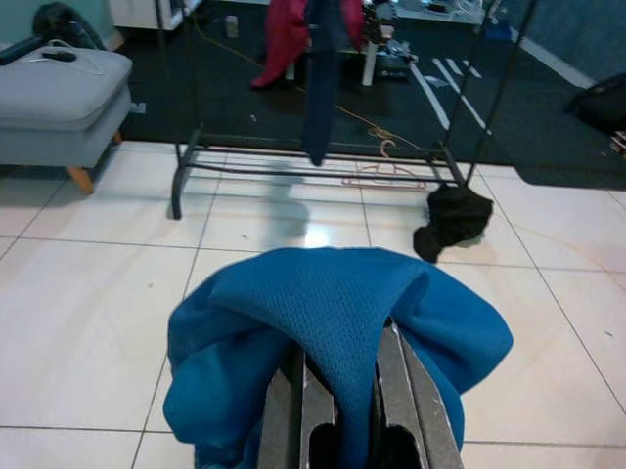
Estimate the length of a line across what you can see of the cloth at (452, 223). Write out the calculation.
True span ~ 22.1 cm
Opposite edges: (442, 249), (467, 187)
Span in pixels = sqrt((467 - 442)**2 + (249 - 187)**2) = 67 px
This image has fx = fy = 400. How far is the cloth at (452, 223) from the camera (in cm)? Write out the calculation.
Distance from the camera = focal length * true span / span in pixels = 400 * 22.1 / 67 = 131.9 cm
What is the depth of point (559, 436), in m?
0.851
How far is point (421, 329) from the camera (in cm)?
10.9
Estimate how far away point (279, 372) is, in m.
0.080
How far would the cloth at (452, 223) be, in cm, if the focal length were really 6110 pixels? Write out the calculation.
Distance from the camera = focal length * true span / span in pixels = 6110 * 22.1 / 67 = 2015.4 cm
